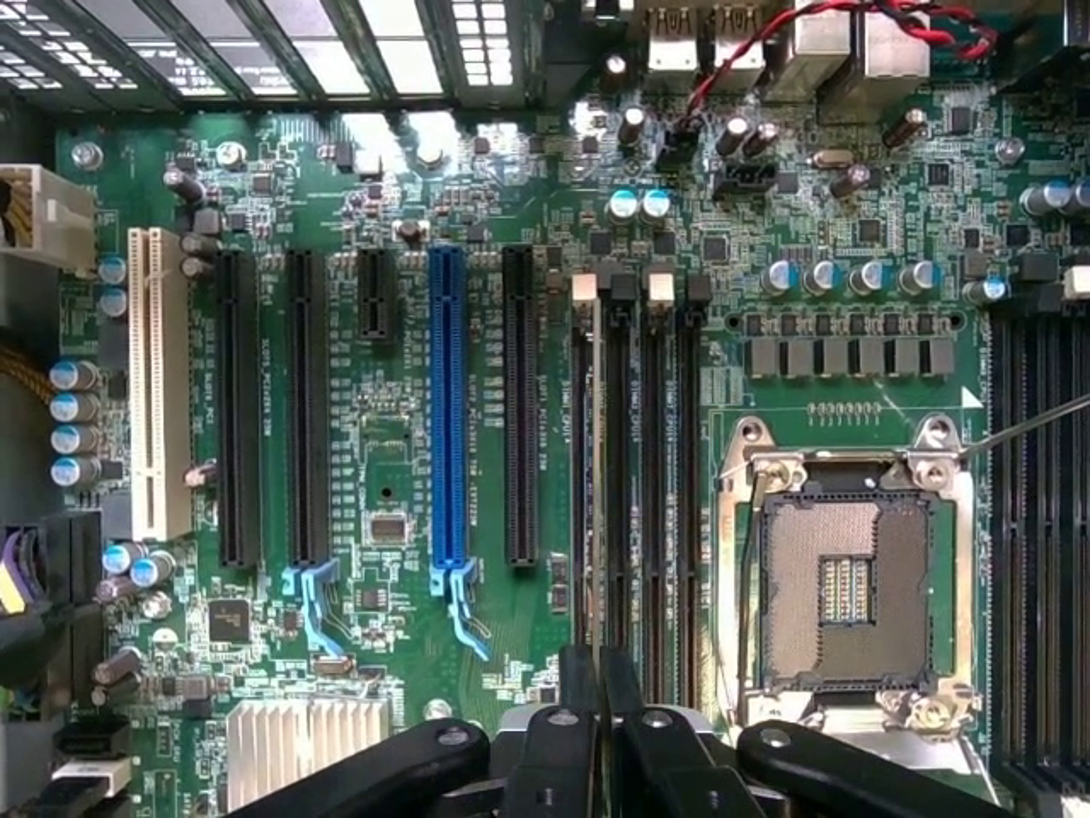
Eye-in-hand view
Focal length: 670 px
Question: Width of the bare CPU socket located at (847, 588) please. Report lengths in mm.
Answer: 49

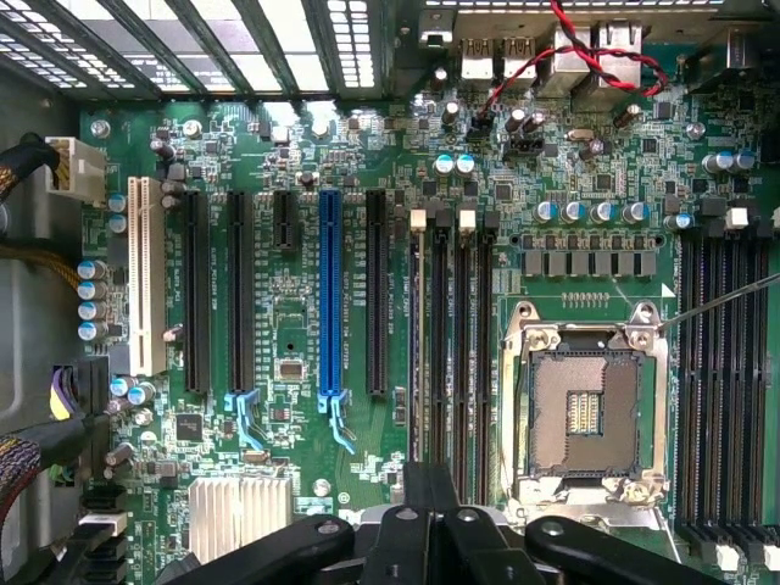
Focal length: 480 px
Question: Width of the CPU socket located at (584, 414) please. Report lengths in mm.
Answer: 78

